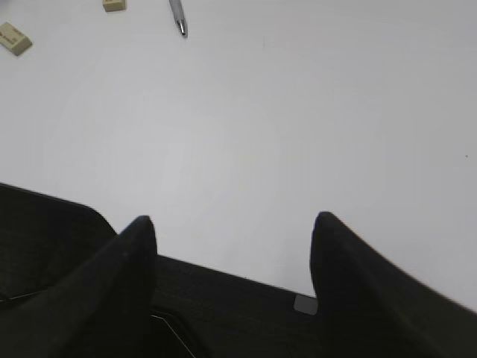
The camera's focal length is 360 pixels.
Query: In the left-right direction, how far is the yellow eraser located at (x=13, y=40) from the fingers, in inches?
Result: left: 8.6 in
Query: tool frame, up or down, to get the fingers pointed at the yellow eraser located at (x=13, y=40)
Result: up
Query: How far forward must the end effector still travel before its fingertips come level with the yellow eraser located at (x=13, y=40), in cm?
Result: about 29.5 cm
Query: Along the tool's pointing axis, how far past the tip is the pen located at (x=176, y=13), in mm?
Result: about 323 mm
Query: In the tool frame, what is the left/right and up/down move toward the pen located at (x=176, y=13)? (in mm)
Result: left: 57 mm; up: 59 mm
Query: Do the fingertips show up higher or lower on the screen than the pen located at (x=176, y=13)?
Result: lower
